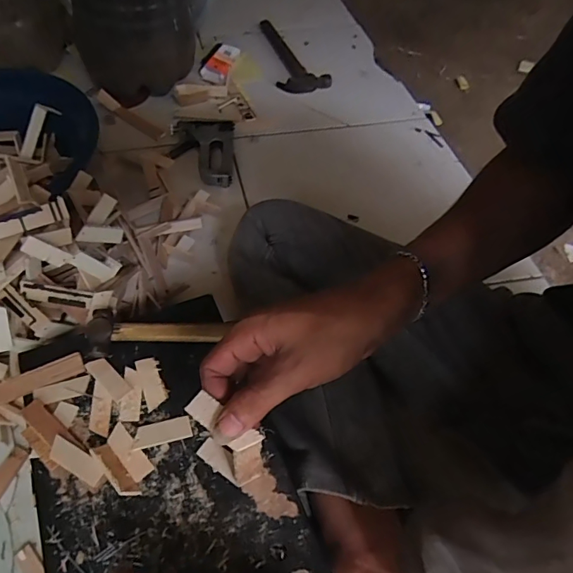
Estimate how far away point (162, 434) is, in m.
0.394
